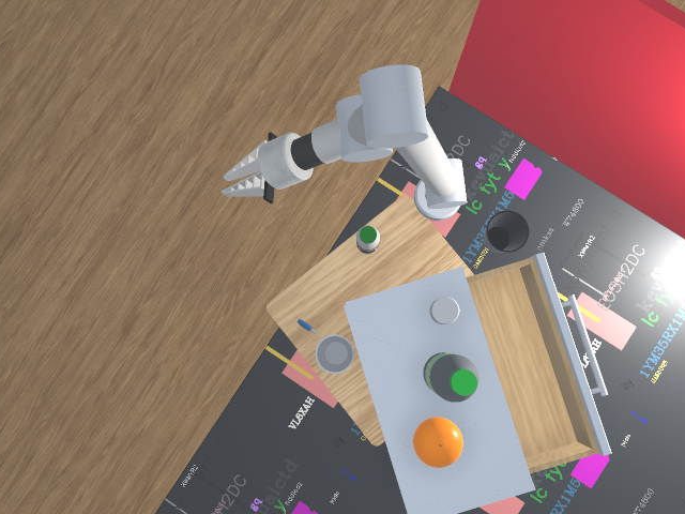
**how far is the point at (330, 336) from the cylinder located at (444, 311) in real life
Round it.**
0.4 metres

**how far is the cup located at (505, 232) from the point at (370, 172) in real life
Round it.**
0.8 metres

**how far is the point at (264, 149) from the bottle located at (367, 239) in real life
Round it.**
0.3 metres

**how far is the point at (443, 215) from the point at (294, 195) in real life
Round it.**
0.8 metres

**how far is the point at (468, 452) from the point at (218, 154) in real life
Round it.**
1.4 metres

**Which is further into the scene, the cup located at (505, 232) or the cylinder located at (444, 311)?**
The cup

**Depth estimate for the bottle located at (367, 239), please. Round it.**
1.4 metres

